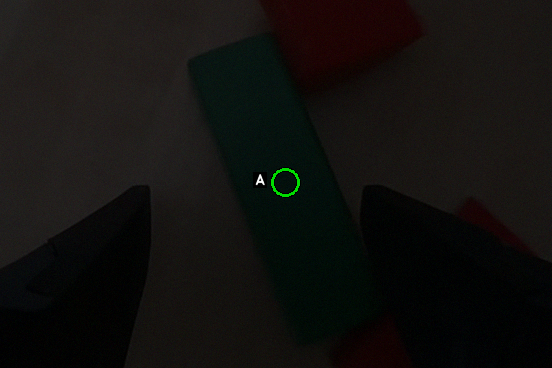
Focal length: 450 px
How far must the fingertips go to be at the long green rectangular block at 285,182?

0.4 inches

